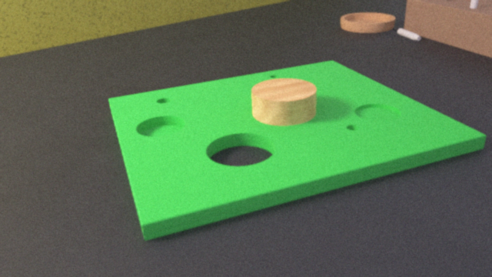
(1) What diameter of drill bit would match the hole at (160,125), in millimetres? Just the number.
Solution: 34
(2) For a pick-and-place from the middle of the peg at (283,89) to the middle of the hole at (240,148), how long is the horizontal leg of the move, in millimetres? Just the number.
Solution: 61
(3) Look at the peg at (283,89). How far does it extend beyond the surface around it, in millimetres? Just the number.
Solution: 18
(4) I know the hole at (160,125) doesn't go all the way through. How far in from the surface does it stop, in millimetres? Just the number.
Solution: 8
